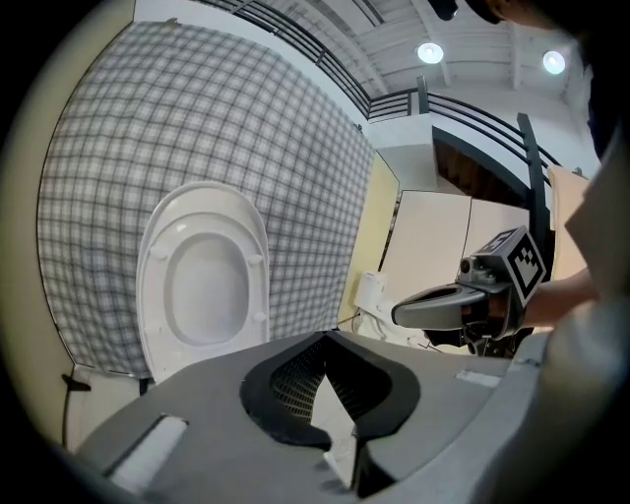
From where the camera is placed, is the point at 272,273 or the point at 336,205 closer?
the point at 272,273

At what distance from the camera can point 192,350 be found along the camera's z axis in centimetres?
29.1

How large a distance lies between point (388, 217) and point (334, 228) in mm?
945

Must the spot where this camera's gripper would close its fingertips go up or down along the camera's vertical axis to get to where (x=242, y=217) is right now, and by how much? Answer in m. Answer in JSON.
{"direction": "up", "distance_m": 0.155}

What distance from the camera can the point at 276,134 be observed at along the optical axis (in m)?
0.57

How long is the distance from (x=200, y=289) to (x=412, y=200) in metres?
2.17

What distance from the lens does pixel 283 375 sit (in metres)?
0.06

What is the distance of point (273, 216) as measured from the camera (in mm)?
682

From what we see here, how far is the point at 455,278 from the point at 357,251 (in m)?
1.16

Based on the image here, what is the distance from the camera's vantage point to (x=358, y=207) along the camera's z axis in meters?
1.15

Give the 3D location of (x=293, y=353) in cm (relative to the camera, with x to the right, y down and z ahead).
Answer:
(-1.3, 5.5, 7.2)

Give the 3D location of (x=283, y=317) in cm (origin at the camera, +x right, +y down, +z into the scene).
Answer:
(-21.5, 40.9, 88.8)

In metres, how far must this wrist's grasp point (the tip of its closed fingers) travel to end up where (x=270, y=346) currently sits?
0.05

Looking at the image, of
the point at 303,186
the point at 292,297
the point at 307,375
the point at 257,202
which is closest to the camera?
the point at 307,375

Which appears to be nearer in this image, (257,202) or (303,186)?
(257,202)

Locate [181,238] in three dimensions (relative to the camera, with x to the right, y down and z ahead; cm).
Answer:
(-31.5, -3.3, 27.6)

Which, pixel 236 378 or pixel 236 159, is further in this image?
pixel 236 159

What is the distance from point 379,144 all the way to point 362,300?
7.549 feet

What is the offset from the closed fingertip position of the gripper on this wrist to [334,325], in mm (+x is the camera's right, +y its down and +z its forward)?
(157, 643, 1234)

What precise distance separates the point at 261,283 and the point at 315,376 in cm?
39.0

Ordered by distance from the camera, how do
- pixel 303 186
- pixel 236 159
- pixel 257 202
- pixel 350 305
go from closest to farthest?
pixel 236 159
pixel 257 202
pixel 303 186
pixel 350 305

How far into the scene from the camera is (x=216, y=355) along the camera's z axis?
34.2 centimetres

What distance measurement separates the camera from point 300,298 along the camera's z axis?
953mm

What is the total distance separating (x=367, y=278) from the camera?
1.26m

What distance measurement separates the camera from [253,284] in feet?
1.36

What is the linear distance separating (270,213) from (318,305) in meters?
0.77

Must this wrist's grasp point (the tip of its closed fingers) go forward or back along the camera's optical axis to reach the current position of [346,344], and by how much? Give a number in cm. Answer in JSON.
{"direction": "back", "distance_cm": 2.7}
